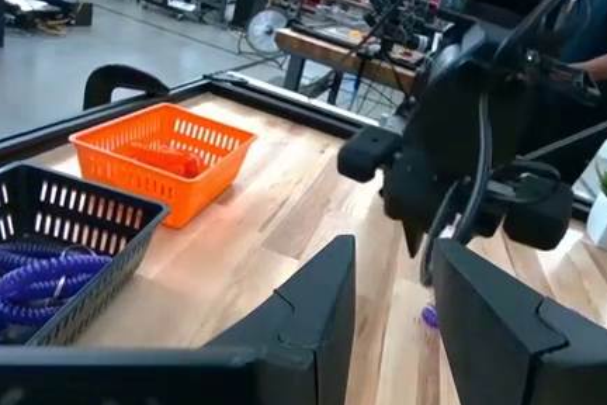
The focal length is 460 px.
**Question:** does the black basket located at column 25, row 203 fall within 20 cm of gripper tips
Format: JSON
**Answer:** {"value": false}

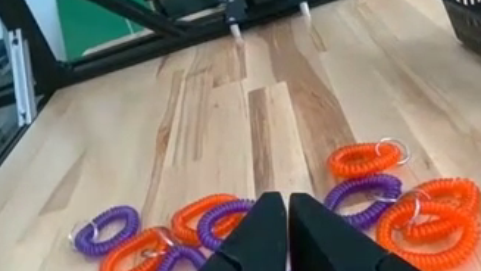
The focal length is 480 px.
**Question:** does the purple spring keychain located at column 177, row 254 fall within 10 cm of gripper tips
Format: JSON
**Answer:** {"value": false}

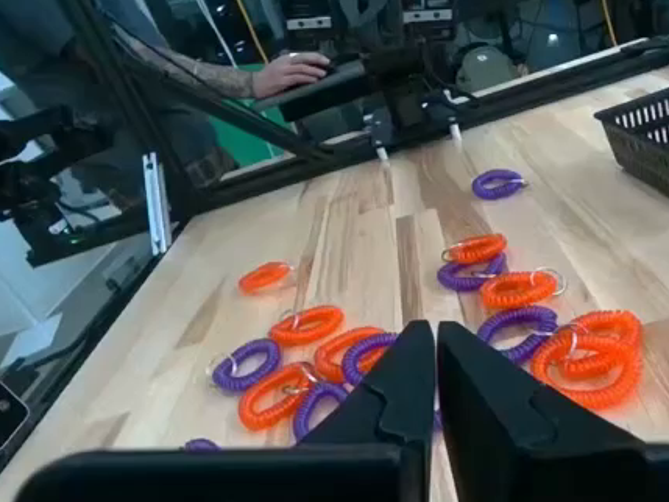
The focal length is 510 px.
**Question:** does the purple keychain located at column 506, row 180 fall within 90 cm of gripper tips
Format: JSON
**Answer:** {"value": true}

